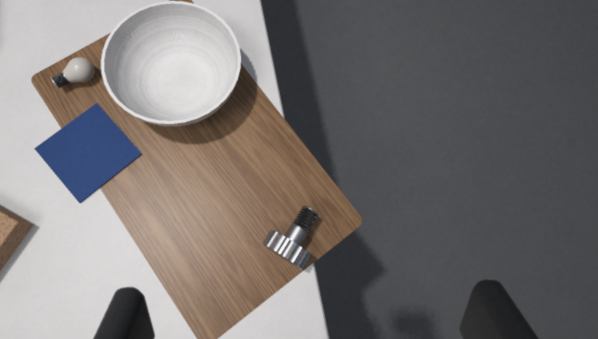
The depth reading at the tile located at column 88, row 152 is 39.7 cm.
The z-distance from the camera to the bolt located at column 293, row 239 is 36.9 cm.
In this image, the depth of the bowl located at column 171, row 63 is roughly 43.1 cm.
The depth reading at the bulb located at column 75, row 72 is 39.5 cm.
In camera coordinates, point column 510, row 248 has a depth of 111.9 cm.
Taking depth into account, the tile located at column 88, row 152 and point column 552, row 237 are 124.6 cm apart.
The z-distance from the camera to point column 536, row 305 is 108.7 cm.
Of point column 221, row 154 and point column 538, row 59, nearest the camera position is point column 221, row 154.
